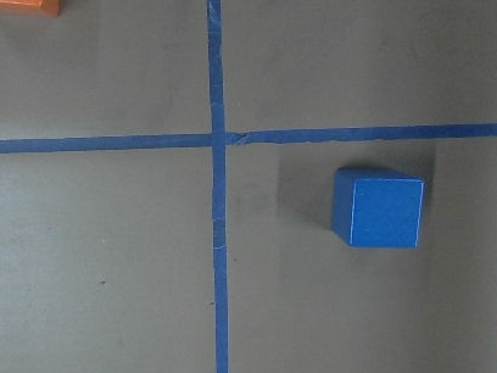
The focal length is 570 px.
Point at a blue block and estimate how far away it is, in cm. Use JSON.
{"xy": [377, 211], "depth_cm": 39.0}
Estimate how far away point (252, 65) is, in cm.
41.6
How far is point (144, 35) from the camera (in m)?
0.409
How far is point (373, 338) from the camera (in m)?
0.464
